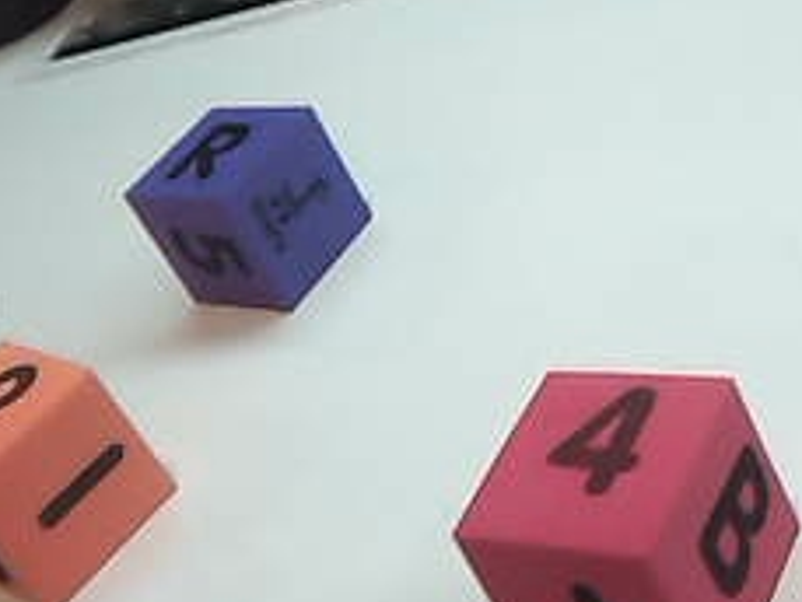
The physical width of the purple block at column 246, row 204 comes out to 69 millimeters.
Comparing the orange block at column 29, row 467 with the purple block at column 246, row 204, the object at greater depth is the purple block.
